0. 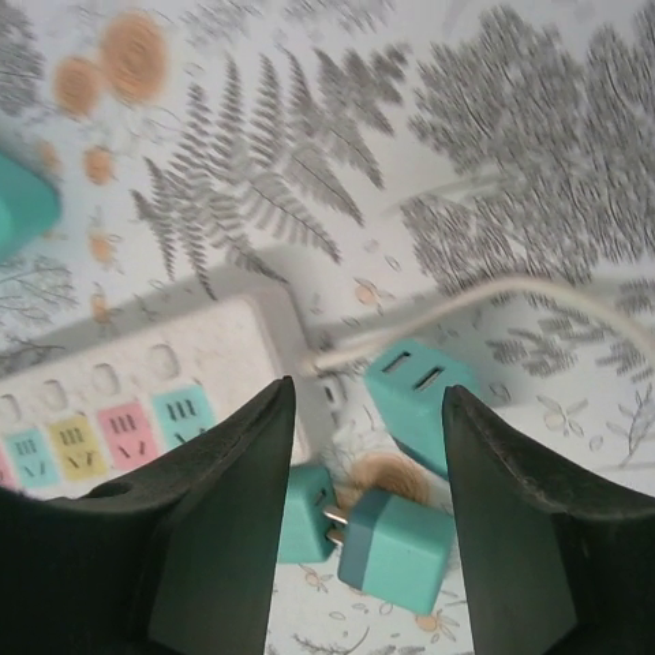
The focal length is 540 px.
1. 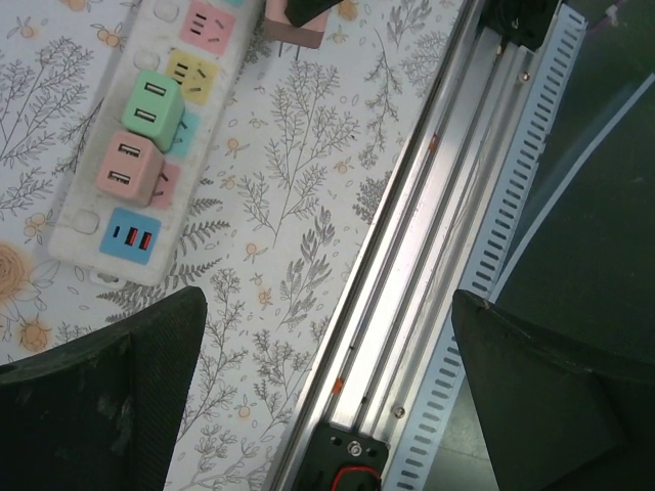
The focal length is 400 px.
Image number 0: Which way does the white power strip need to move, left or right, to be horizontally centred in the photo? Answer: Right.
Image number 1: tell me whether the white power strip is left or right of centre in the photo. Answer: Left.
